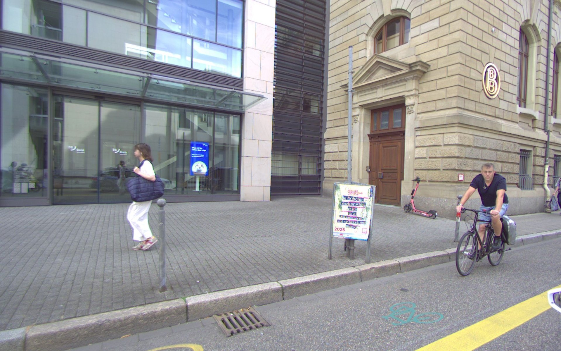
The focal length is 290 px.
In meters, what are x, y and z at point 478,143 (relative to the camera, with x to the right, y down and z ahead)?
(6.79, -1.13, 9.96)

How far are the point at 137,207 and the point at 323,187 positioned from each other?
10308 mm

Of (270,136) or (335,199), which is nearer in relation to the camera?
(335,199)

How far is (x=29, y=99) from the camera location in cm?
2186

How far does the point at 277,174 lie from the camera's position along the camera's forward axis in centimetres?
1318

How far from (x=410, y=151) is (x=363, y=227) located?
486 centimetres

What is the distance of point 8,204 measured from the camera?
26.1ft

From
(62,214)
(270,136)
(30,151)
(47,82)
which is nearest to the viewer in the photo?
(62,214)

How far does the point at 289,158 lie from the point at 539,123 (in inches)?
444

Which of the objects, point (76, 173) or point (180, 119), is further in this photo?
point (180, 119)

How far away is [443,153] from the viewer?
375 inches

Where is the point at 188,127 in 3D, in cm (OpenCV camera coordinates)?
(-973, -498, 2981)

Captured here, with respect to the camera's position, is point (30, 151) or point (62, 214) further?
point (30, 151)

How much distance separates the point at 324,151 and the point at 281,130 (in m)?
2.48

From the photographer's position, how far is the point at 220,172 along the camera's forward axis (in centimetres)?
1929

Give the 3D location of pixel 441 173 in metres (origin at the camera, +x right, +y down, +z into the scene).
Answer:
(5.27, -0.13, 9.58)

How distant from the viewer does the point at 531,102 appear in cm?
1261

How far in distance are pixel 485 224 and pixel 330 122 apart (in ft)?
30.8

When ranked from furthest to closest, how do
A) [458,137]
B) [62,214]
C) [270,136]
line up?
[270,136], [458,137], [62,214]

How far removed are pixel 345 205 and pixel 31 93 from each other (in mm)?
27874

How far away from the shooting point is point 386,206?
426 inches

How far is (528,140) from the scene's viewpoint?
478 inches

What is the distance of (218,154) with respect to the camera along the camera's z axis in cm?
3160
